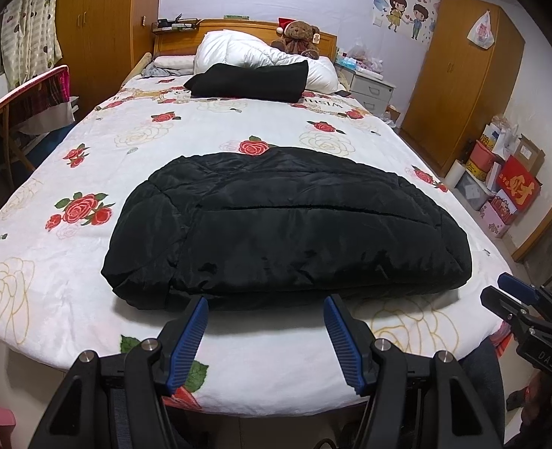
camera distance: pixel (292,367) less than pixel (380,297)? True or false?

true

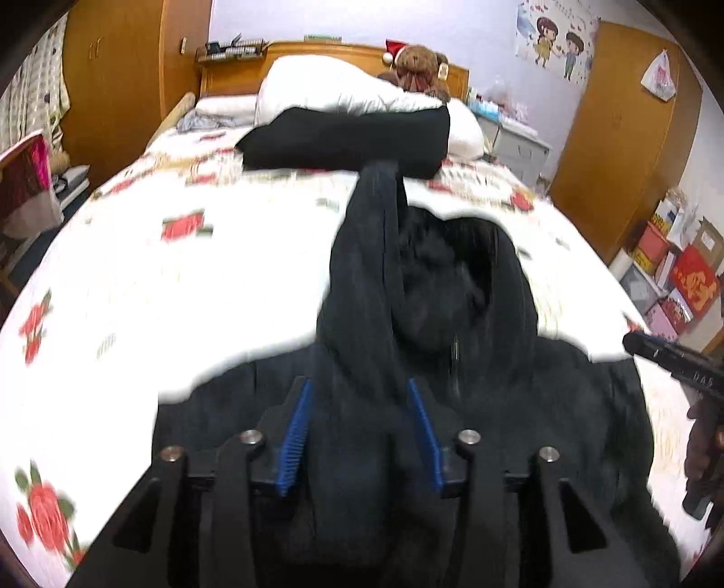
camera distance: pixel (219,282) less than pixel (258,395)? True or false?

false

